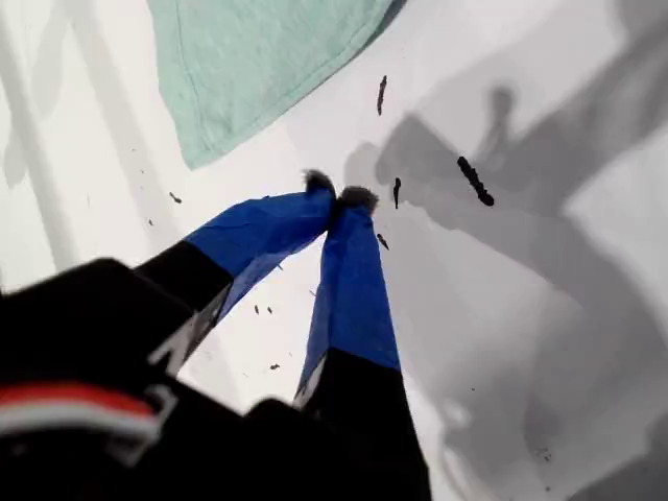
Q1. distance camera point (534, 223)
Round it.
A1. 13 cm

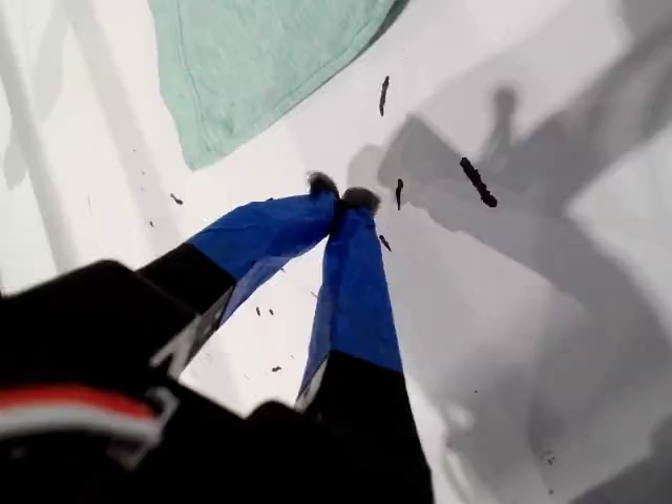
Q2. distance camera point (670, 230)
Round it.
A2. 11 cm

